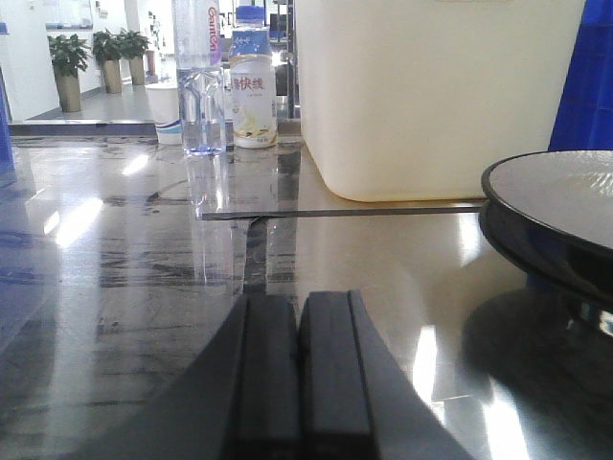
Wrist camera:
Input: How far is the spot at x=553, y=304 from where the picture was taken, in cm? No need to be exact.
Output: 30 centimetres
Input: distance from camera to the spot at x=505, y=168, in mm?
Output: 319 millimetres
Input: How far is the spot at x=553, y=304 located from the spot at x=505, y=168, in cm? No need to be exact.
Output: 9 centimetres
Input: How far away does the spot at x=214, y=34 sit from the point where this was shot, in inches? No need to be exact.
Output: 23 inches
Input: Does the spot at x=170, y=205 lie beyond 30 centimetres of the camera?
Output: Yes
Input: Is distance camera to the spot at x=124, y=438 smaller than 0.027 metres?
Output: No
